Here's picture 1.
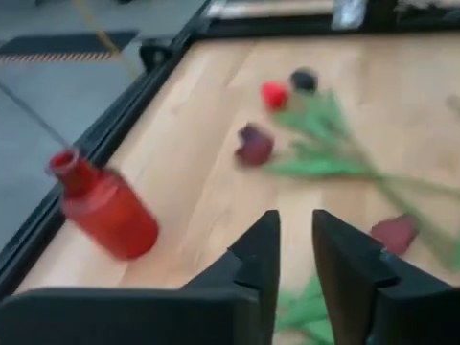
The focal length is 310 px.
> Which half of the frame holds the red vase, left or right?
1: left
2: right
1
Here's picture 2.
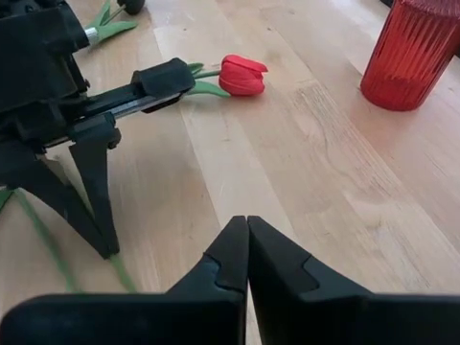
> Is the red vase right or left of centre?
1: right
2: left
1
